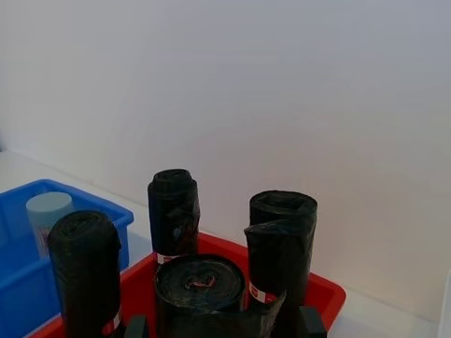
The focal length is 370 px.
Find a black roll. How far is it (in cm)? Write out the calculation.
Location: (174, 206)
Endpoints: (149, 217), (199, 213)
Size in the image = sqrt((199 - 149)^2 + (217 - 213)^2) = 50 px
Actual size: about 4.1 cm
Distance from the camera = focal length * actual size / size in the image = 370 * 4.1 / 50 = 30.3 cm
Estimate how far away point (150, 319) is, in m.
0.359
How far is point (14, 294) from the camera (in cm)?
32.7
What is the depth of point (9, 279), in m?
0.321
